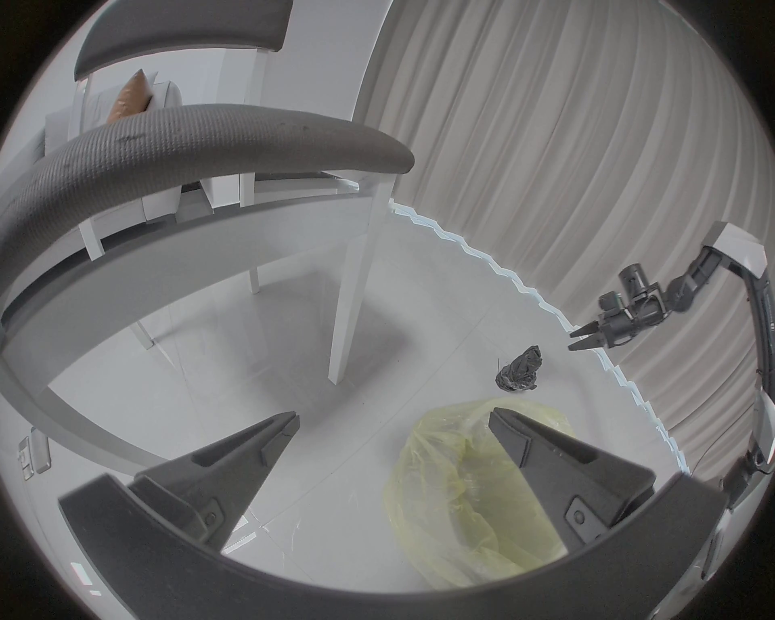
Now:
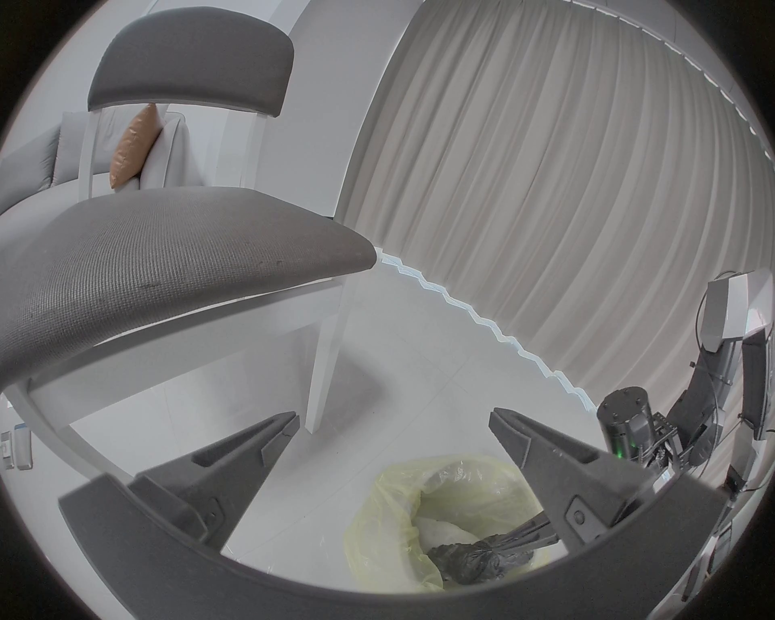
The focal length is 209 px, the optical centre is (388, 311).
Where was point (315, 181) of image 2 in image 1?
hidden
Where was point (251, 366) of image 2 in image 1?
[267, 321]
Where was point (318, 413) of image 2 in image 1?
[342, 361]
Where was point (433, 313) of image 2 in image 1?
[452, 262]
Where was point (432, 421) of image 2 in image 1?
[459, 369]
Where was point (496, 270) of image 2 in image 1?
[517, 218]
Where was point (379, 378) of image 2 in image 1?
[401, 326]
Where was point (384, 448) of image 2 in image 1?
[411, 397]
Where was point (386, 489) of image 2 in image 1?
[430, 438]
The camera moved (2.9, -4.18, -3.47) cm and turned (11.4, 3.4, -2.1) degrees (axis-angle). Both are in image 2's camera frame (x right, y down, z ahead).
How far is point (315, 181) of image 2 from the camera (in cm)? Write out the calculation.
In image 1: hidden, so can't triangulate
Estimated depth ≈ 161.0 cm
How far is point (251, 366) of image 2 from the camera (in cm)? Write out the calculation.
In image 1: (267, 321)
Lens distortion: too large to triangulate
Estimated depth ≈ 51.1 cm
